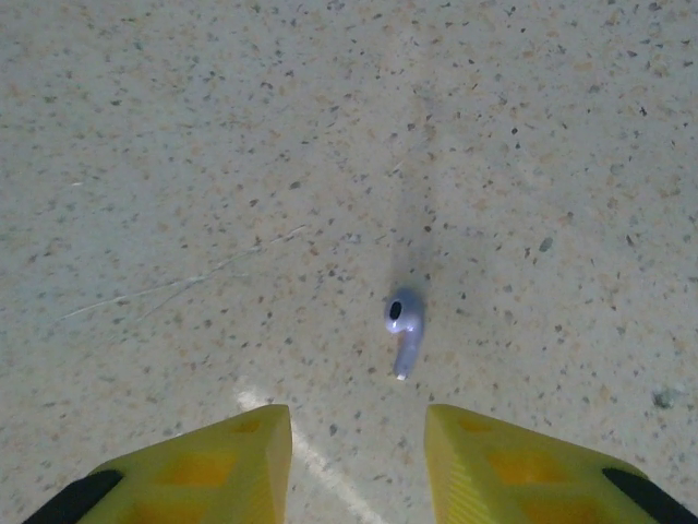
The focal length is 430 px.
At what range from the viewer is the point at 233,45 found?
173 millimetres

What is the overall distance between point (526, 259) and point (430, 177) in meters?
0.045

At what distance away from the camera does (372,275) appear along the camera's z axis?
16.3cm

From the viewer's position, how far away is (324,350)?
6.59 inches

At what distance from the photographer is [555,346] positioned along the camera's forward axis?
14.9cm

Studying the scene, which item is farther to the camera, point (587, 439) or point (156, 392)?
point (156, 392)

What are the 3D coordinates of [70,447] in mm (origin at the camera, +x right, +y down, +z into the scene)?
(-129, 83, 195)

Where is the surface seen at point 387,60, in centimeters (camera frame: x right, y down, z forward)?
(1.4, -7.7, 16.0)

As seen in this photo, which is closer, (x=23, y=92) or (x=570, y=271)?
(x=570, y=271)

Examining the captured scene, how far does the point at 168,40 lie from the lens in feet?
0.589

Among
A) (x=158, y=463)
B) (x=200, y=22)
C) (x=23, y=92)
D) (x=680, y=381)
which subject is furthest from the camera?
(x=23, y=92)

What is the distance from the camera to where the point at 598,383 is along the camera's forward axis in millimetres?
146

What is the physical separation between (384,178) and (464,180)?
2.9cm

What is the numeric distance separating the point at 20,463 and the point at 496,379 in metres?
0.221

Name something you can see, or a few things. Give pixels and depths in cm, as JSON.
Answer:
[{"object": "lavender earbud", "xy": [402, 328], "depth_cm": 15.0}, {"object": "table", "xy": [164, 164], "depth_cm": 18.1}]

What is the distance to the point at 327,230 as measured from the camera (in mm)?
166

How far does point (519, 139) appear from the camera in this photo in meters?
0.150

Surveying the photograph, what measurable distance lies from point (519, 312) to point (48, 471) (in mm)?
221
